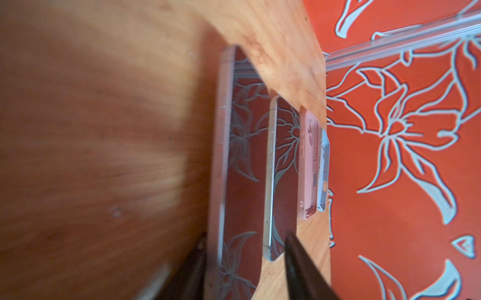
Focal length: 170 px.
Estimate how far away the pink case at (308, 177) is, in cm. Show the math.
True size ≈ 15.8 cm
Opposite edges: (307, 218), (310, 112)
Size in the image = √((310 - 307)² + (218 - 112)²) = 106 px
Distance = focal length × true size / size in the image = 170 × 15.8 / 106 = 25.3 cm
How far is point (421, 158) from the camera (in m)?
0.401
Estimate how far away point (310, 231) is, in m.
0.282
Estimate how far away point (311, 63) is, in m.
0.320
